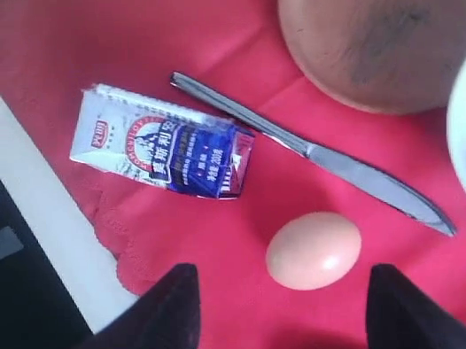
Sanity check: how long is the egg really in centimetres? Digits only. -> 5.8
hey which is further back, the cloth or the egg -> cloth
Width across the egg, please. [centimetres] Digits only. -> 4.1
